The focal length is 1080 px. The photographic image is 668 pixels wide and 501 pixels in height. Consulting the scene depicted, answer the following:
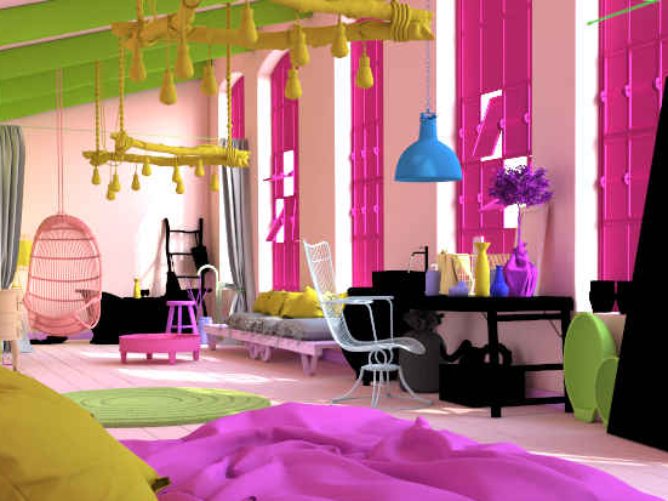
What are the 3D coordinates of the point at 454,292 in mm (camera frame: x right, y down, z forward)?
(896, 319, 8038)

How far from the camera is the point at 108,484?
2.39 metres

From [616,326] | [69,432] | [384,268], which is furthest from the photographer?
[384,268]

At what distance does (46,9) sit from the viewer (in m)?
9.11

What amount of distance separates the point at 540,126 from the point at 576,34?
729mm

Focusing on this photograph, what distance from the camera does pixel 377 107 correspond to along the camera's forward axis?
11145 millimetres

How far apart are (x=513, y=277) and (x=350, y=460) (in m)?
4.37

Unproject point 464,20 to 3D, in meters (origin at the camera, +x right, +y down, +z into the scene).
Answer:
(1.14, -2.00, 9.48)

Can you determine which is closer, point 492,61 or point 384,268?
point 492,61

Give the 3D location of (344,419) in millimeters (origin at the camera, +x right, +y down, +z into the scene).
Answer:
(44, 688, 4360)

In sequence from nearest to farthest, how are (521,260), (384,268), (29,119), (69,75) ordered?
(521,260)
(384,268)
(69,75)
(29,119)

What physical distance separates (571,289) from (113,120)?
9558mm

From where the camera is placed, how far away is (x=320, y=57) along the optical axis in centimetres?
1200

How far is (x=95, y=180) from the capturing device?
11700 millimetres

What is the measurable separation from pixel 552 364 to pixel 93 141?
9683mm

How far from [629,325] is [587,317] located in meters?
0.59

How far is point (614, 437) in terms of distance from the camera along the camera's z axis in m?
6.44

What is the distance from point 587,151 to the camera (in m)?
7.63

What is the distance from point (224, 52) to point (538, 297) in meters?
7.63

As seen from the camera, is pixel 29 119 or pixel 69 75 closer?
pixel 69 75

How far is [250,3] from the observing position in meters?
11.9

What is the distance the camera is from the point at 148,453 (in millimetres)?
3802

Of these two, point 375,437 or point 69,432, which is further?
point 375,437
